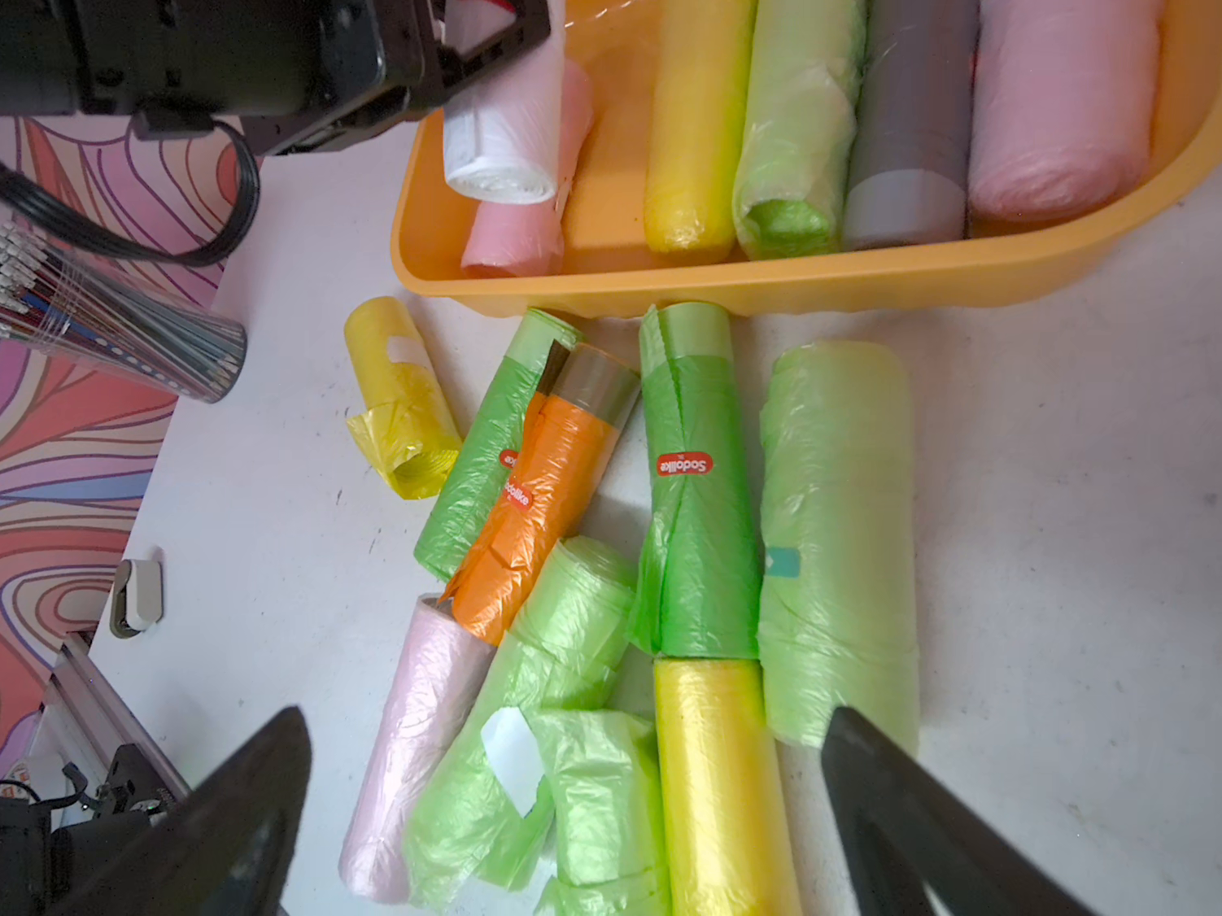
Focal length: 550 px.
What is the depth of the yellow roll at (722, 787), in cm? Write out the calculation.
True span ~ 4.4 cm
Endpoints: (663, 793), (780, 782)
Span in pixels = sqrt((780 - 663)**2 + (793 - 782)**2) = 118 px
Depth = focal length * true span / span in pixels = 550 * 4.4 / 118 = 20.5 cm
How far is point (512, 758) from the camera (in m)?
0.24
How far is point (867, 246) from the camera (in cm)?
22.0
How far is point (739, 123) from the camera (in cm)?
26.8
